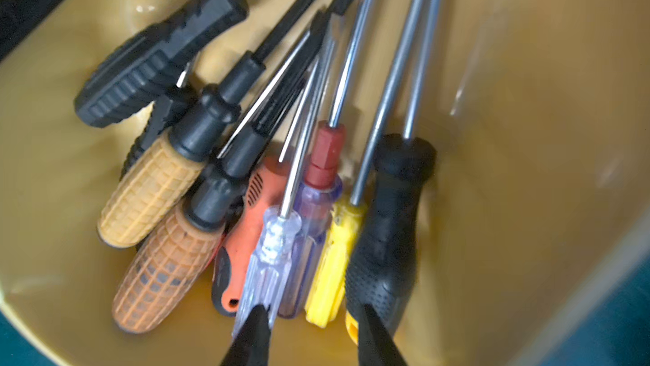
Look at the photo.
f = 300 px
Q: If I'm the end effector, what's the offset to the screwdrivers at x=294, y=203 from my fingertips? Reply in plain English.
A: In gripper coordinates, the offset from the fingertips to the screwdrivers at x=294, y=203 is 0.005 m left, 0.017 m up and 0.044 m forward.
